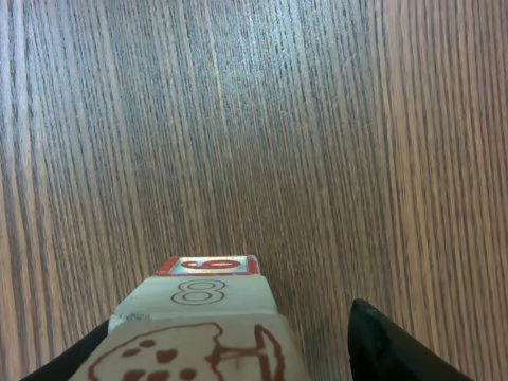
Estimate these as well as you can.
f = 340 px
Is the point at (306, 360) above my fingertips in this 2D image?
no

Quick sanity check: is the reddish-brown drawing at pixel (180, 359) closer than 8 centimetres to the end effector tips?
yes

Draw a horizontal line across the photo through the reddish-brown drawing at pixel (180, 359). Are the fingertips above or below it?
above

